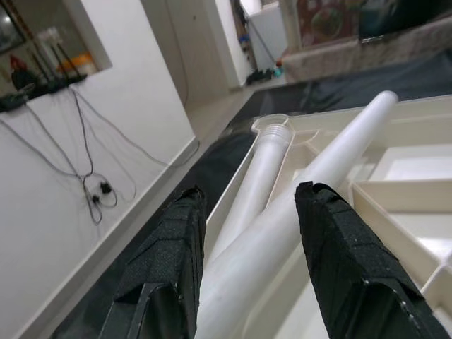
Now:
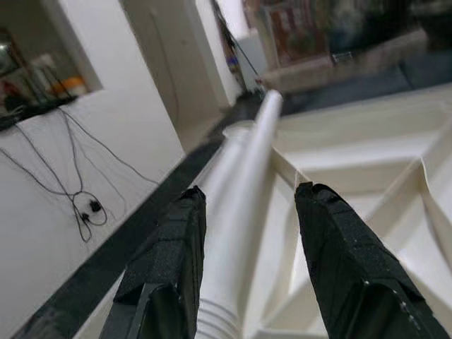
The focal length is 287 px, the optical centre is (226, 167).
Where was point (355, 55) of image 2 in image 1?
[387, 39]
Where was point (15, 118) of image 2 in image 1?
[24, 96]
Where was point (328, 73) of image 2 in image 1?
[355, 57]
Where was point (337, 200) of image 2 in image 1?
on the gripper
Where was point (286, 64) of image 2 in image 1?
[309, 46]
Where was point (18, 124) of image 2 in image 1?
[28, 103]
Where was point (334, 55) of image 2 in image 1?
[363, 39]
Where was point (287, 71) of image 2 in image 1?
[310, 54]
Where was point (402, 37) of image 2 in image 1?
[440, 18]
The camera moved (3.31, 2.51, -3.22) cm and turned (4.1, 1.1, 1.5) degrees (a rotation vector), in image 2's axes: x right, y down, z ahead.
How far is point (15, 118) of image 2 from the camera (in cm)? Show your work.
In image 1: (24, 96)
Lens distortion: small
With the camera's turn undone = (24, 96) rotated by (-4.1, -1.1, -1.5) degrees = (17, 122)
Disparity in y = 122 - 118 = 4 px, too small to triangulate
Depth ≈ 119.4 cm
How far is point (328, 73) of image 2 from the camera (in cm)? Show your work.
In image 1: (355, 57)
Lens distortion: small
With the camera's turn undone = (355, 57) rotated by (-4.1, -1.1, -1.5) degrees = (343, 78)
Disparity in x = 343 - 328 = 15 px
Pixels from centre = 343 - 226 = 117 px
Depth = (focal length * move right - pixels from centre * move ahead) / disparity = (287 * 3.31 - 117 * (-3.22)) / 15 = (949.97 - (-376.74)) / 15 = 1326.71 / 15 = 88.4 cm
